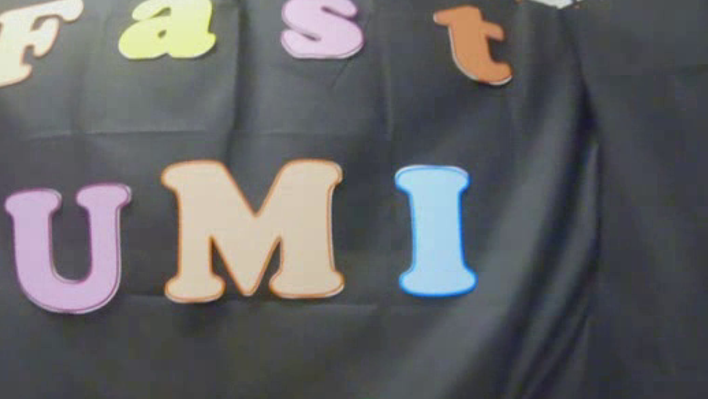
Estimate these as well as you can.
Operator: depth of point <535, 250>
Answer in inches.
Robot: 38.0
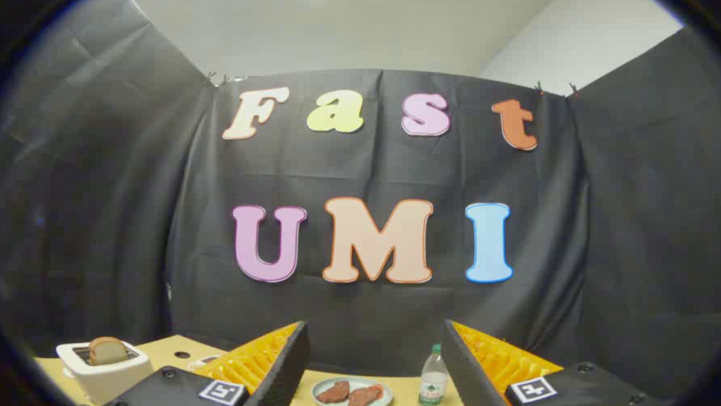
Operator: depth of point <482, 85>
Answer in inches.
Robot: 42.6
